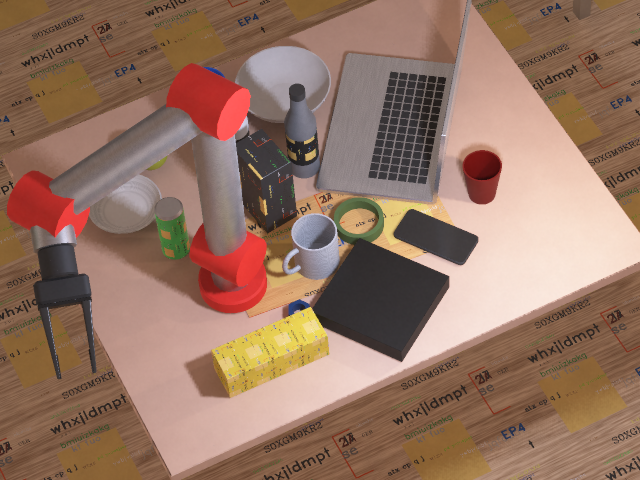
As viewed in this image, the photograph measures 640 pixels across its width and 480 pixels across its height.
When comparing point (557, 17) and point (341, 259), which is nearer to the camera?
point (341, 259)

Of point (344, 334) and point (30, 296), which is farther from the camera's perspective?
point (30, 296)

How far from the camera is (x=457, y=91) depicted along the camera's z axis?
4.325 meters

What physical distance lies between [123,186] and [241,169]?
0.896ft

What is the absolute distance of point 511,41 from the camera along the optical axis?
554.6cm

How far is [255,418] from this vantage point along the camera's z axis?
392.5 cm

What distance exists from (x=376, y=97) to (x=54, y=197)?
856 millimetres

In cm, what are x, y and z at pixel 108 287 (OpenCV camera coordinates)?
(-39.3, 8.8, 410.7)

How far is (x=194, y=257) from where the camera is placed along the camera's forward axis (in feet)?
13.080

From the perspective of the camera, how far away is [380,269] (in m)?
4.050

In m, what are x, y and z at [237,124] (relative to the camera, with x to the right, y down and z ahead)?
(-0.137, -0.192, 3.670)

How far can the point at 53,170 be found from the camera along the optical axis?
4.274 m

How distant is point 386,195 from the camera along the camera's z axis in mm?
4177

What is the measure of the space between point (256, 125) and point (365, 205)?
0.984 ft

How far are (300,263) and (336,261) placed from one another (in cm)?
6.8

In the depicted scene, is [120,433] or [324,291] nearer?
[324,291]

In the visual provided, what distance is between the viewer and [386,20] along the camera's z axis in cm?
444.8

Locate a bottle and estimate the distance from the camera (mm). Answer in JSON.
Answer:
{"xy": [301, 135], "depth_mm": 4120}

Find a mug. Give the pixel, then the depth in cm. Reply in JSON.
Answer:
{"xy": [313, 247], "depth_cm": 412.6}
